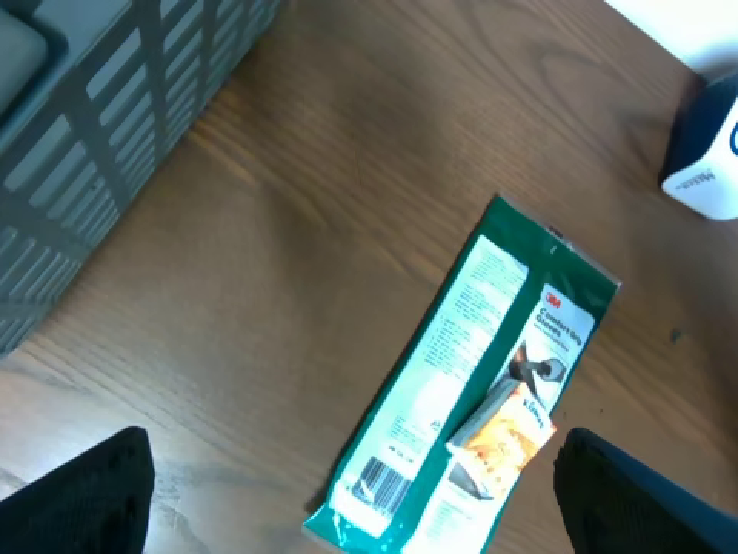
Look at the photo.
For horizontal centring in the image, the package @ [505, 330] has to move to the left.
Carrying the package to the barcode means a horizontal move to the left in the frame.
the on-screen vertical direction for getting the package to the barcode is down
